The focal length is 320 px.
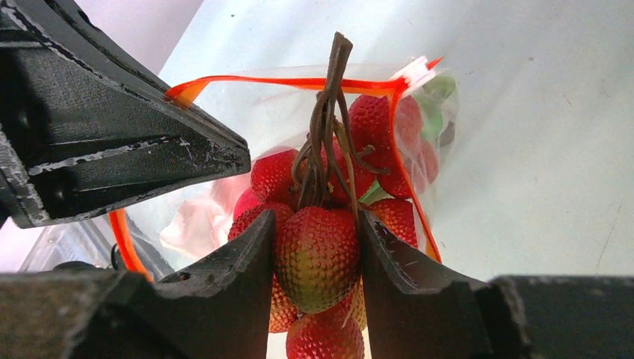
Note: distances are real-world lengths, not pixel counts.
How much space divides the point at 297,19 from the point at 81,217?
43.7 centimetres

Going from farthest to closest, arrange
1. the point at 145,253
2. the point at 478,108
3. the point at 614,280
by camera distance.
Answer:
1. the point at 145,253
2. the point at 478,108
3. the point at 614,280

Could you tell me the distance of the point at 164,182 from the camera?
5.36 inches

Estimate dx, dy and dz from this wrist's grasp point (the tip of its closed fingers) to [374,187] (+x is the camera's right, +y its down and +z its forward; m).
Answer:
(0.029, -0.014, 0.020)

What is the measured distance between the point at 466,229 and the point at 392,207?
19.3 cm

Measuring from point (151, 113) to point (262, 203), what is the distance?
6.8 centimetres

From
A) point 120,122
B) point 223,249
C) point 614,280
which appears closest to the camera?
point 614,280

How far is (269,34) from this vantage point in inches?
19.18

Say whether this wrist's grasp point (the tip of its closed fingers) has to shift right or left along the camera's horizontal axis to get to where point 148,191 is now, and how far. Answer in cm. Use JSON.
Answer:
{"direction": "left", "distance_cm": 7.0}

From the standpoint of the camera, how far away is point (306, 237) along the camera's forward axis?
0.116 meters

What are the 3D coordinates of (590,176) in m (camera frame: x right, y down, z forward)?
(0.243, -0.004, 0.286)

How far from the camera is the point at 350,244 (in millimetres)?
121

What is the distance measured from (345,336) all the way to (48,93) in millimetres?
140

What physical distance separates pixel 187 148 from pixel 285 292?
71 mm

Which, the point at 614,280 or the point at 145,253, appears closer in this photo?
the point at 614,280

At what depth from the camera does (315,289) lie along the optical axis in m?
0.113

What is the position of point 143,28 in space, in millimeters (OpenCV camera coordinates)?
(-308, -268, 558)

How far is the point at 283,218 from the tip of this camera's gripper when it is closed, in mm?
18

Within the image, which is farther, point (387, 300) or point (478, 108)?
point (478, 108)

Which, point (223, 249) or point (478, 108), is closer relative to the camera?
point (223, 249)

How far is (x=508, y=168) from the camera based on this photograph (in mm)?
315

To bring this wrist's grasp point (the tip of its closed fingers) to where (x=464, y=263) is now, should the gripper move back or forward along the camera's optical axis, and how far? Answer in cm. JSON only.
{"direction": "forward", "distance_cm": 16.2}

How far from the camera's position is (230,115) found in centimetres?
48.1

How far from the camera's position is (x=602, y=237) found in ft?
0.896

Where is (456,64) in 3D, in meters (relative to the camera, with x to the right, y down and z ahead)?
(0.154, -0.131, 0.359)

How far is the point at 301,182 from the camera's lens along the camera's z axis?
0.152 meters
